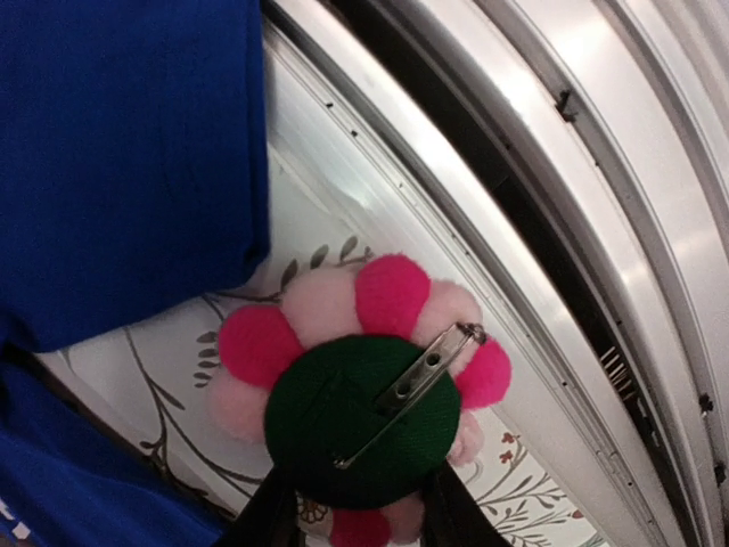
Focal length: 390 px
Prompt: Give me the range from the camera to the metal rail at (499,220). [millimeters]
Response: 84

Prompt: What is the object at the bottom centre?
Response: It is a flower-shaped brooch made with pom-poms, seen from the back.

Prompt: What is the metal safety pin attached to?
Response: The metal safety pin is on the round dark green backing.

Prompt: how far behind point (35,162), depth-wise, is point (598,519) in millimeters?
Response: 30

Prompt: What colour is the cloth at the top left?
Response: Deep blue

Prompt: I want to know how far point (515,108) is from the camera. [millimeters]
Response: 75

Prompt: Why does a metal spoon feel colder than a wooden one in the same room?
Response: Metal conducts heat away from your hand faster than wood does.

Prompt: Could you work out the distance between the pink flower brooch at (365,399) and the metal rail at (499,220) in millimeters?
Response: 49

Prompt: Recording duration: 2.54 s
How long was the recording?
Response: 2.54 s

